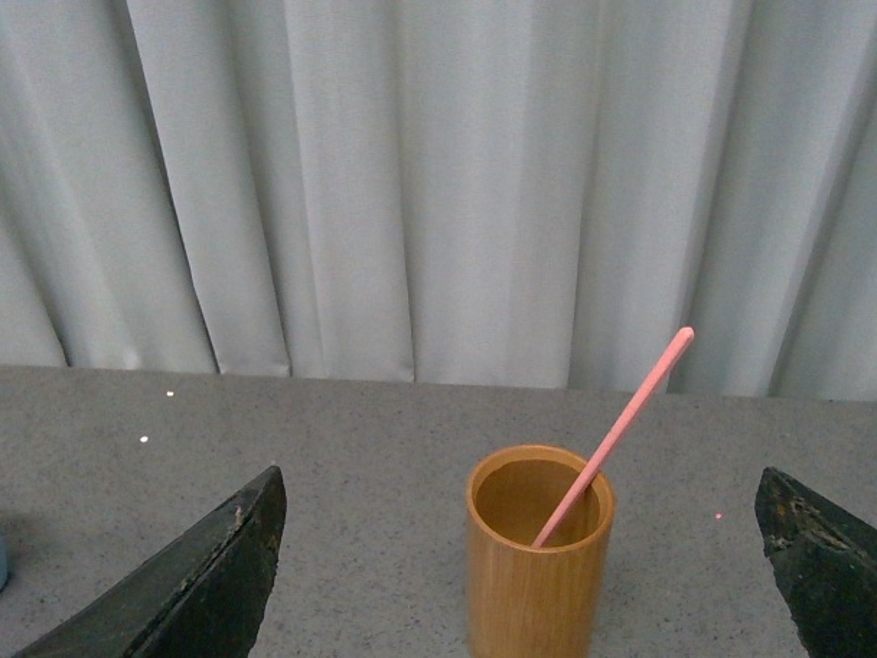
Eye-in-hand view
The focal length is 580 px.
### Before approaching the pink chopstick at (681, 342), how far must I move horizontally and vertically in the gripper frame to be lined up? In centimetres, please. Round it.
right: 11 cm and down: 8 cm

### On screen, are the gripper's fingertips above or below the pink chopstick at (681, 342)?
below

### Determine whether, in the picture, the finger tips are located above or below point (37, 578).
above

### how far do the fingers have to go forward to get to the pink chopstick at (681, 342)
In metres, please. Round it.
roughly 0.19 m

